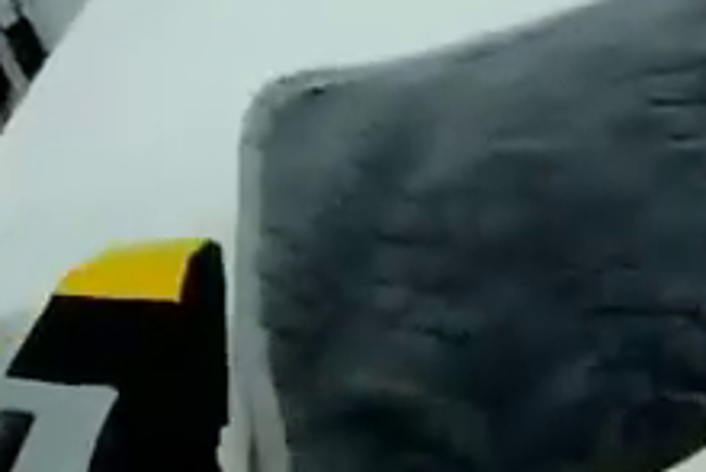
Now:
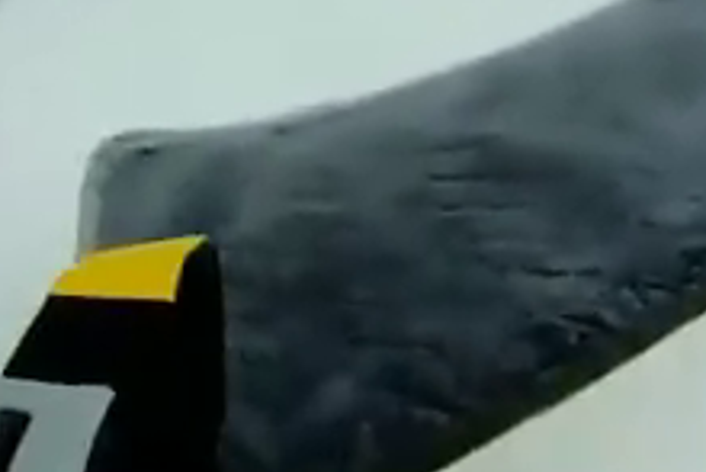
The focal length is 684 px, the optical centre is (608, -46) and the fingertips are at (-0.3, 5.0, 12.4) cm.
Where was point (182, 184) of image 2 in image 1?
[362, 127]
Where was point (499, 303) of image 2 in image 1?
out of view
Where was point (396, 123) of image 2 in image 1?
[603, 42]
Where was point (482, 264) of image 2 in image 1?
out of view
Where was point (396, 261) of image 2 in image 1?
[621, 207]
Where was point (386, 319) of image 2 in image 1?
[631, 282]
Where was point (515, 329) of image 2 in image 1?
out of view
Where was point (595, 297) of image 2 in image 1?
out of view
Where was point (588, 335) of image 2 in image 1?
out of view
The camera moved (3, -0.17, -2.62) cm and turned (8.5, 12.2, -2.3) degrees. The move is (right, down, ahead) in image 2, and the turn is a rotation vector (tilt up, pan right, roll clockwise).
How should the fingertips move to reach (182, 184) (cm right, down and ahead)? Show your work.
Same point in image 1: (362, 127)
Lens distortion: too large to triangulate
Depth by eye ≈ 20.8 cm
Right of the camera ≈ -15.9 cm
Down from the camera ≈ 8.5 cm
From the fingertips = (right, down, depth) − fingertips = (-15.9, 8.5, 20.8) − (-0.3, 5.0, 12.4) = (-15.6, 3.5, 8.4) cm
Would the fingertips close on that exact spot? no
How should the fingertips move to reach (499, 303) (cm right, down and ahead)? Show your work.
Same point in image 1: out of view, so can't triangulate
Depth by eye ≈ 16.5 cm
Right of the camera ≈ -2.9 cm
Down from the camera ≈ 9.4 cm
From the fingertips = (right, down, depth) − fingertips = (-2.9, 9.4, 16.5) − (-0.3, 5.0, 12.4) = (-2.6, 4.4, 4.1) cm
Would the fingertips close on that exact spot? no
